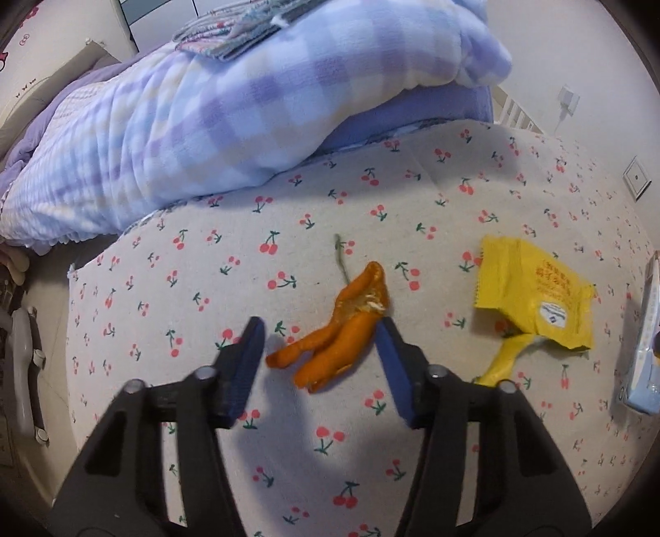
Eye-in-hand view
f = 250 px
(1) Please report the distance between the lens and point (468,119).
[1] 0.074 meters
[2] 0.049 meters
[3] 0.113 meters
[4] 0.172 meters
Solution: 4
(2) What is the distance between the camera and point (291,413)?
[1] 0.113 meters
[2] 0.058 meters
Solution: 1
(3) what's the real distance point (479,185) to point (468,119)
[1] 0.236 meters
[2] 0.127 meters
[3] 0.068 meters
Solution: 3
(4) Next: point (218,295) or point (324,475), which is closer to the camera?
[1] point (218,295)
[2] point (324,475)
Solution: 2
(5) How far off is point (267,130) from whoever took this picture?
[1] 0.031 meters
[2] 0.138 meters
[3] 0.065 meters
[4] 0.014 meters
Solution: 2
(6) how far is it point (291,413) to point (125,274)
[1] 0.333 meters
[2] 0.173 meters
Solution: 2
